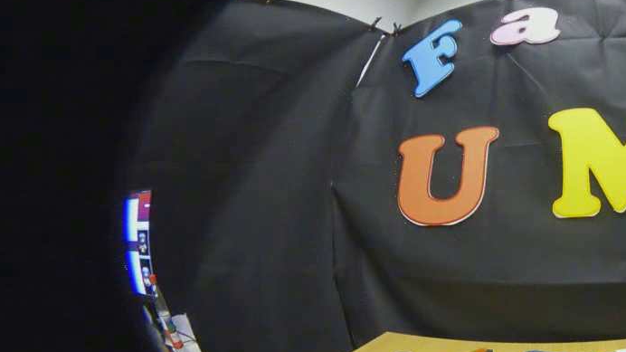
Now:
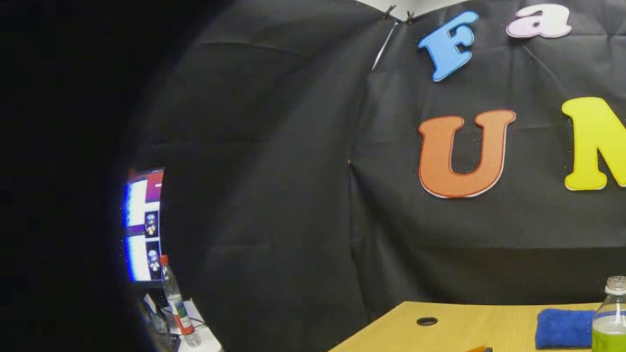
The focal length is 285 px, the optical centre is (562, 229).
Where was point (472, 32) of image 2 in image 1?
[455, 41]
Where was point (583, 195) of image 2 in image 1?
[573, 223]
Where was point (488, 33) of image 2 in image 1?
[472, 42]
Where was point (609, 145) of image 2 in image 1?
[602, 163]
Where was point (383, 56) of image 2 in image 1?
[368, 71]
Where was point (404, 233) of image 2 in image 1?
[385, 262]
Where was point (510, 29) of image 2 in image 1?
[494, 36]
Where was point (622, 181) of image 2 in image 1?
[619, 205]
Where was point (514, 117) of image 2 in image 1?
[497, 134]
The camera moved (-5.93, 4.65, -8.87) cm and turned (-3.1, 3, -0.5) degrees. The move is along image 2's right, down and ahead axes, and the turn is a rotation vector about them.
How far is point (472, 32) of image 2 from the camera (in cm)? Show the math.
Same point in image 1: (455, 41)
Lens distortion: too large to triangulate
Depth ≈ 72.3 cm
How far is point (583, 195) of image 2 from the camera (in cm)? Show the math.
Same point in image 1: (573, 223)
Lens distortion: small
Corrected for the turn = (573, 223) rotated by (3.1, -3, 0.5) degrees = (558, 208)
Shift in x = 558 − 583 = -25 px
Pixels from centre = 558 − 562 = -4 px
Depth = (focal length × move right − pixels from centre × move ahead) / shift = (285 × (-5.93) − (-4) × (-8.87)) / (-25) = (-1690.05 − 35.48) / (-25) = -1725.53 / (-25) = 69.0 cm
